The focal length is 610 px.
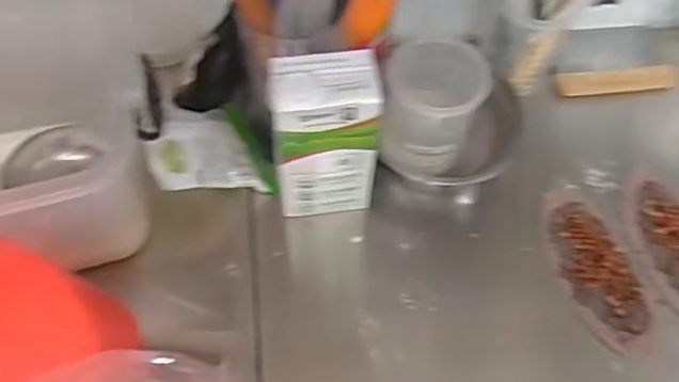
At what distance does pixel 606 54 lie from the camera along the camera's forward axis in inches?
32.88

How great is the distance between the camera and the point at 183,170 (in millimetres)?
591

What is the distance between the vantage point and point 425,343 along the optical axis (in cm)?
60.1

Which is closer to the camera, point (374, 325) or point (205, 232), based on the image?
point (374, 325)

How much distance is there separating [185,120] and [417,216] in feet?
1.048

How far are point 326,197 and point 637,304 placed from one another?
1.115 ft

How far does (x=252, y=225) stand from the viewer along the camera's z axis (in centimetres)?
66.4

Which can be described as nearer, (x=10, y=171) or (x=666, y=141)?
(x=10, y=171)

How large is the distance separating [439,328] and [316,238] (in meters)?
0.214

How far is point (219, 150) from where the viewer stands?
2.016 feet

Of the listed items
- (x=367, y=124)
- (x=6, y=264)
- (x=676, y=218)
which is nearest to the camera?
(x=6, y=264)

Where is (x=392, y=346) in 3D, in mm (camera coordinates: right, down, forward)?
(52, 153, 602)

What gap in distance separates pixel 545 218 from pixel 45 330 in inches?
19.69

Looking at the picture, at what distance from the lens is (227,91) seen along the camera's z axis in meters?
0.719

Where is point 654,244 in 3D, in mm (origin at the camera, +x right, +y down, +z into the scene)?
(341, 58, 658)

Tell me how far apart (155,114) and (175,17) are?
0.945ft

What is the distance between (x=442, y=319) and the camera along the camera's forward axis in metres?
0.613

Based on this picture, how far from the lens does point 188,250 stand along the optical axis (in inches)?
29.88

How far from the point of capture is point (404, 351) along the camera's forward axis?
59.8 centimetres

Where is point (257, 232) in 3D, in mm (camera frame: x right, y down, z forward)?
(-89, 45, 664)

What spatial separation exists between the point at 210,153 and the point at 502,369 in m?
0.361

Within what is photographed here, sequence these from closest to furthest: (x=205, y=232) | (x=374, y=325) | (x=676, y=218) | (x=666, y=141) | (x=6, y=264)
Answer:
1. (x=6, y=264)
2. (x=374, y=325)
3. (x=676, y=218)
4. (x=205, y=232)
5. (x=666, y=141)

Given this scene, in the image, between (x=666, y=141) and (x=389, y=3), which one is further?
(x=666, y=141)
